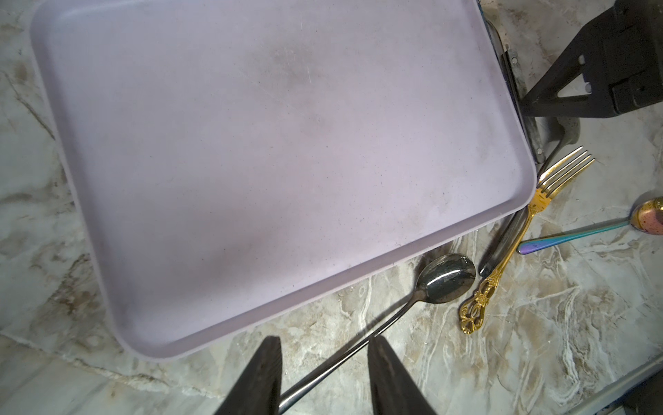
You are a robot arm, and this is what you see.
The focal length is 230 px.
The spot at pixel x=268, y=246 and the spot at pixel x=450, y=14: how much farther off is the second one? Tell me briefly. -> Close to 49 mm.
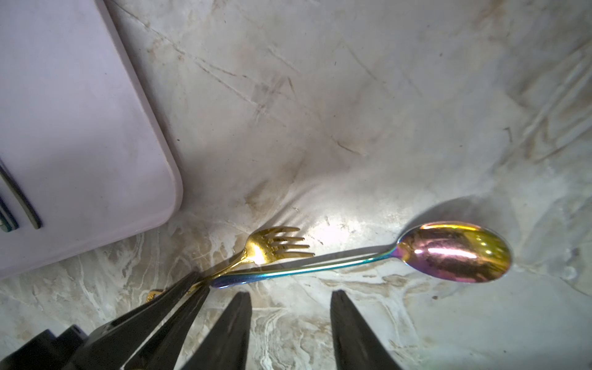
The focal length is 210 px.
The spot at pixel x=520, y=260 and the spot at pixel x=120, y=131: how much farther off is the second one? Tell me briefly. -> Close to 38 mm.
